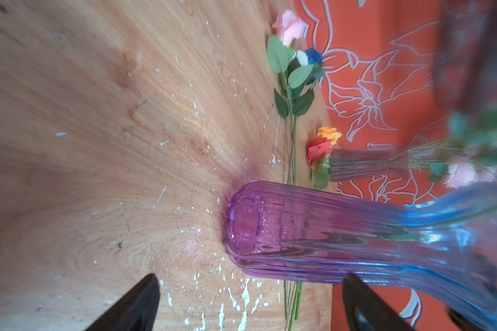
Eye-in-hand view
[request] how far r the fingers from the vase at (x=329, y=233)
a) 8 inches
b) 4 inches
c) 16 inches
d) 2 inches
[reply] b) 4 inches
